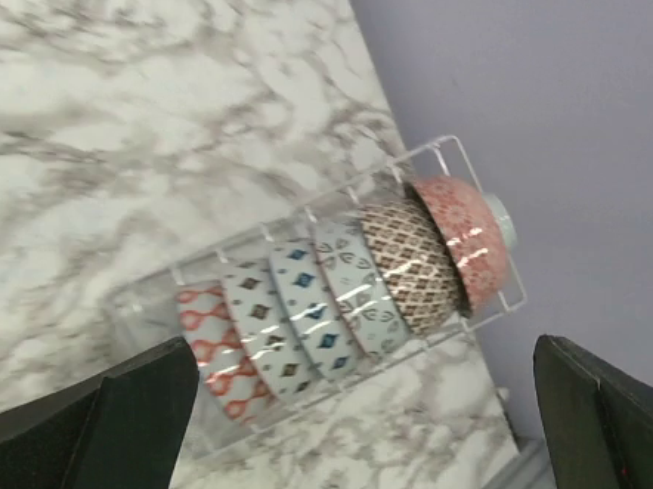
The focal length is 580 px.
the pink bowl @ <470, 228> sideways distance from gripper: right 62 millimetres
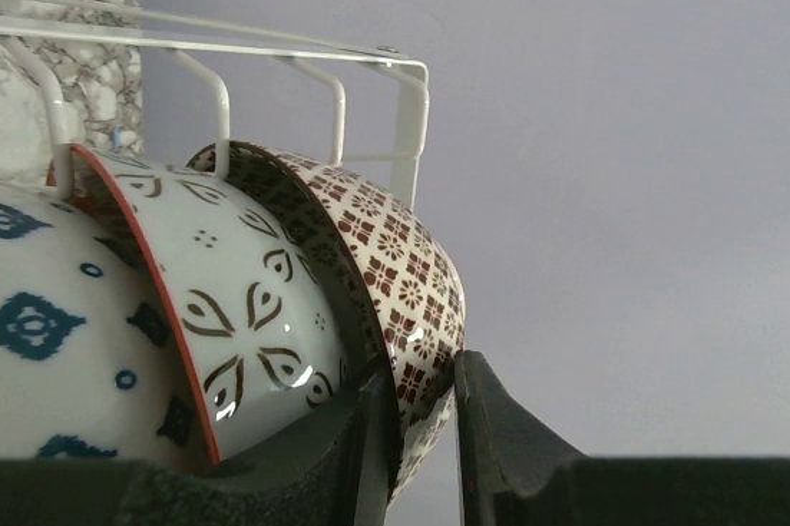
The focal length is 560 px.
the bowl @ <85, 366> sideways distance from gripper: left 50 millimetres
